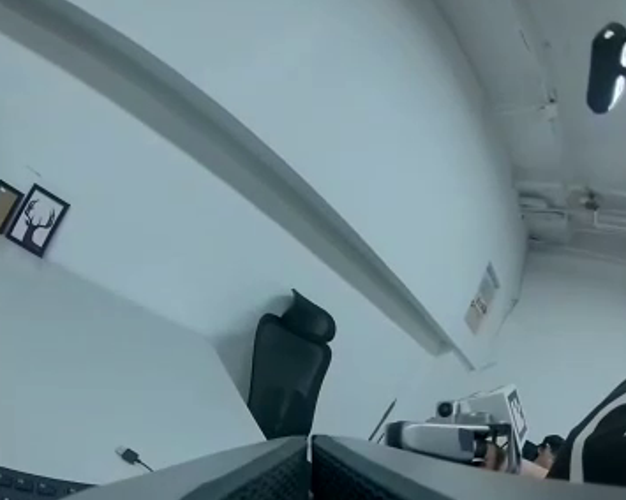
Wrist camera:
depth from camera for the surface at [295, 71]
[feet] Just the number. -> 3.2
I want to know how far the surface at [365, 108] is from the camera. [feet] Just the number. -> 3.8
Is the surface at [418, 80] nearer the camera than the surface at [143, 330], or is it the reverse? -> surface at [143, 330]
Along the viewing direction, how far away is the surface at [418, 227]? [feet] Just the number. -> 4.6
Can you tell how far the surface at [457, 136] is from the camera? [feet] Just the number. -> 5.2
Tell me the distance between the camera and the surface at [494, 358]. [feet] Just the number. -> 7.2
